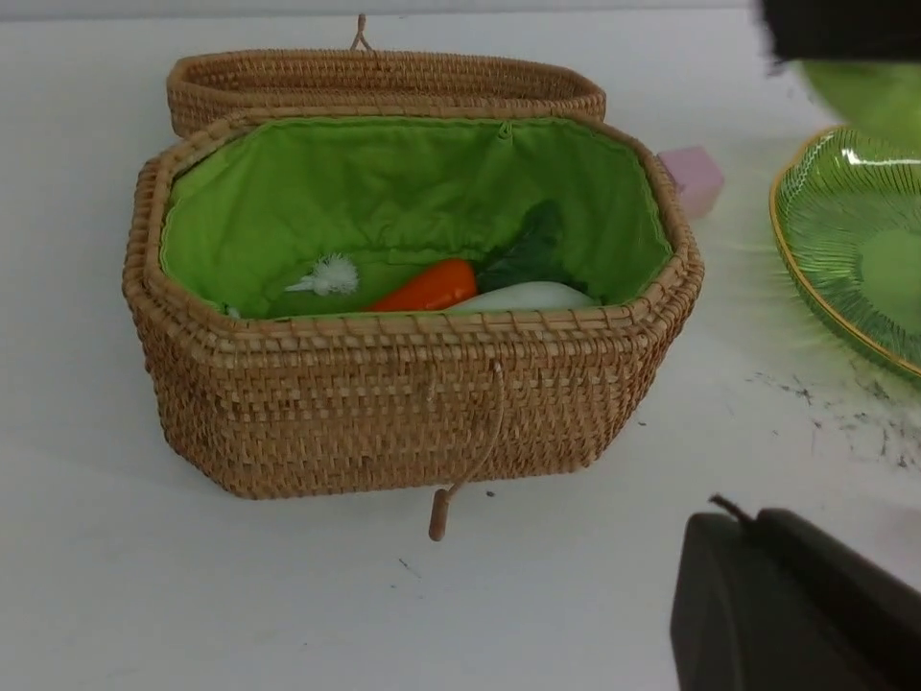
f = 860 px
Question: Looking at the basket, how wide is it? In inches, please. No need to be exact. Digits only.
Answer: 10

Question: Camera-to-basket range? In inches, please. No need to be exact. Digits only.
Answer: 15

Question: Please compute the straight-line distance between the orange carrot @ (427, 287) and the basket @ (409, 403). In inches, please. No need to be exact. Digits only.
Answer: 5

